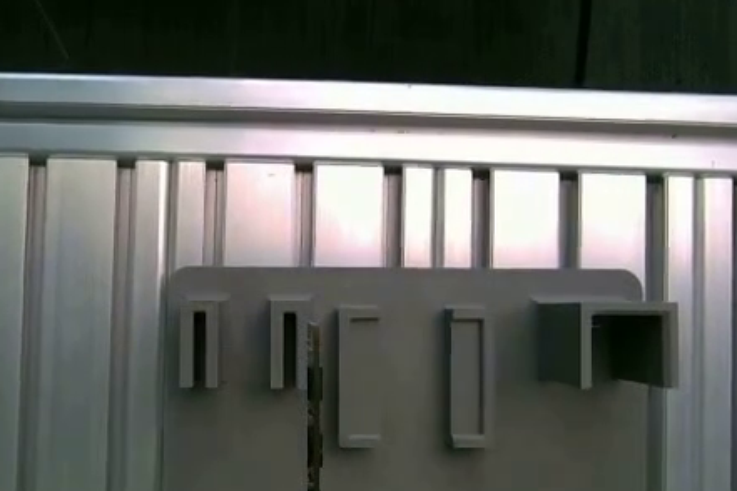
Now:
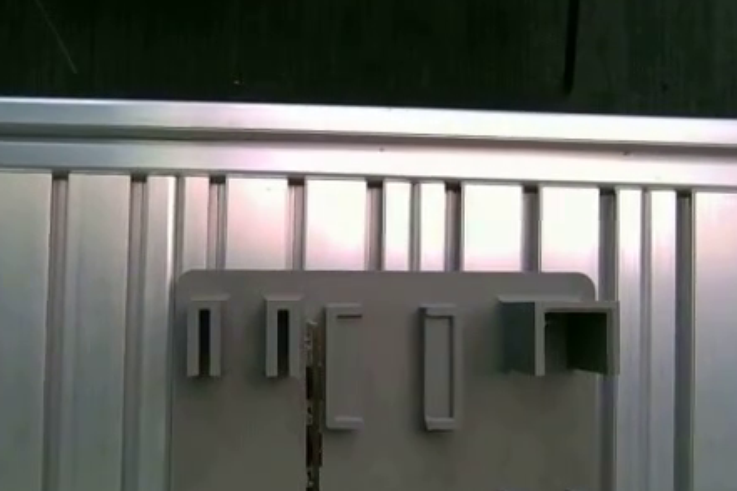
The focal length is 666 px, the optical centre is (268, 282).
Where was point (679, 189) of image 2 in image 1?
[736, 176]
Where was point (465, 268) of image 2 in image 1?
[494, 264]
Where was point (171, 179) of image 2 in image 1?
[163, 164]
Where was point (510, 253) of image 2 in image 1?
[546, 248]
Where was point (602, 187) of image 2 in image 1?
[649, 174]
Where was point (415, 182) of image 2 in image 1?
[438, 168]
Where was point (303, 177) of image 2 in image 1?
[312, 163]
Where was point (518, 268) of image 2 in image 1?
[555, 265]
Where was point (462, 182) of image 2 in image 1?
[491, 168]
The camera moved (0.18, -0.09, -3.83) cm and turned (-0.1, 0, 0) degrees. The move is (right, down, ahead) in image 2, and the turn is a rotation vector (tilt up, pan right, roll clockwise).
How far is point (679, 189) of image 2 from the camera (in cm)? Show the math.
Same point in image 1: (736, 176)
Lens distortion: too large to triangulate
Depth by eye ≈ 33.7 cm
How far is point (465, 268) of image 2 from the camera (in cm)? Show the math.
Same point in image 1: (494, 264)
Lens distortion: small
Corrected for the turn = (494, 264) rotated by (0.1, 0, 0) degrees = (494, 263)
Disparity in x = 494 - 465 = 29 px
Pixels from centre = 494 - 268 = 226 px
Depth = (focal length * move right - pixels from centre * move ahead) / disparity = (666 * 0.18 - 226 * (-3.83)) / 29 = (119.88 - (-865.58)) / 29 = 985.46 / 29 = 34.0 cm
